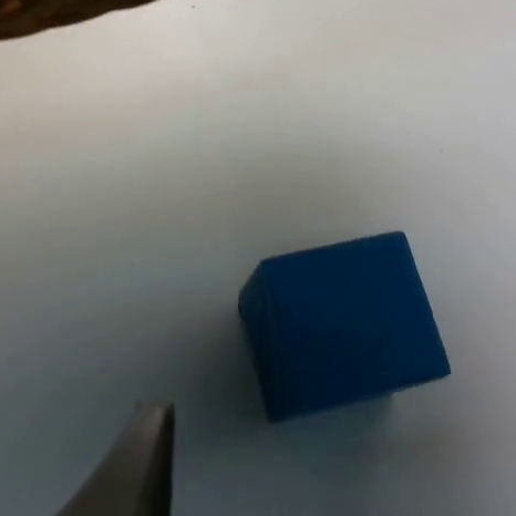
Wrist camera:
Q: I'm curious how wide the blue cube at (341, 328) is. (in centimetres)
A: That'd be about 6.4 centimetres.
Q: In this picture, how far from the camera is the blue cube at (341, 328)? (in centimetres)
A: Its depth is about 20.3 centimetres.
